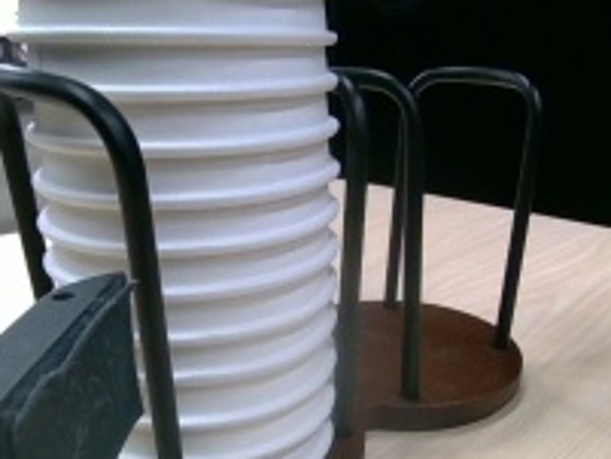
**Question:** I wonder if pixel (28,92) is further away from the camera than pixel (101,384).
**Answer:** yes

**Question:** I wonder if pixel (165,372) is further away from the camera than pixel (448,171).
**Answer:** no

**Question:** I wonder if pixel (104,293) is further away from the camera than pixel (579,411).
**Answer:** no

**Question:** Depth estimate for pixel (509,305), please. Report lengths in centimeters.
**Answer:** 28.1 centimetres

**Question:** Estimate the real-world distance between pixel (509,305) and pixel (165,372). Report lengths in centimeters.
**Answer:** 17.2 centimetres

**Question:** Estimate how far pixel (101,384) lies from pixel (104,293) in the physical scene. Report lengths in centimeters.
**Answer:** 1.1 centimetres

